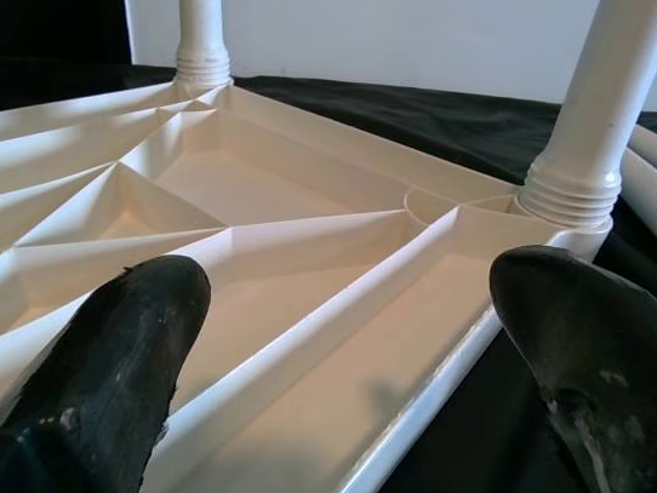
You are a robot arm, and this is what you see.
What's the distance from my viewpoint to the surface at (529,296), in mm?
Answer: Somewhere near 90 millimetres.
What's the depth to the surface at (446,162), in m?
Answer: About 0.311 metres.
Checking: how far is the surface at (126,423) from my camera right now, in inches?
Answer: 2.6 inches or so.
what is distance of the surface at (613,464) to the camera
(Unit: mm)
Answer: Looks like 69 millimetres.
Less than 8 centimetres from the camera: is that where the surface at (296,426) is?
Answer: Nope.
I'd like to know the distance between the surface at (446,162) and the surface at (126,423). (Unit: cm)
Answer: That's roughly 27.6 centimetres.
